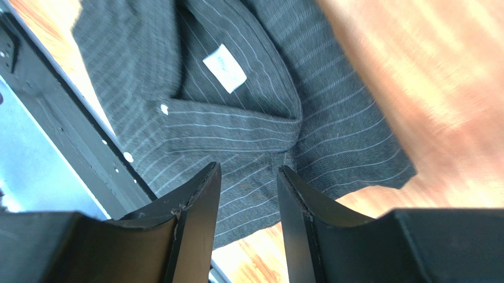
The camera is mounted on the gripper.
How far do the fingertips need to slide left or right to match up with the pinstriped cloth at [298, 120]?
right 33 millimetres
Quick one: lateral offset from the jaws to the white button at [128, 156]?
left 126 millimetres
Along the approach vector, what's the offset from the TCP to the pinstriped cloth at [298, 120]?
roughly 34 millimetres
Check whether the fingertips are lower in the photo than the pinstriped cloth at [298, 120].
yes
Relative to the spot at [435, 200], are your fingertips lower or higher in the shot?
higher
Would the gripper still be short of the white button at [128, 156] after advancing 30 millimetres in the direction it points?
yes
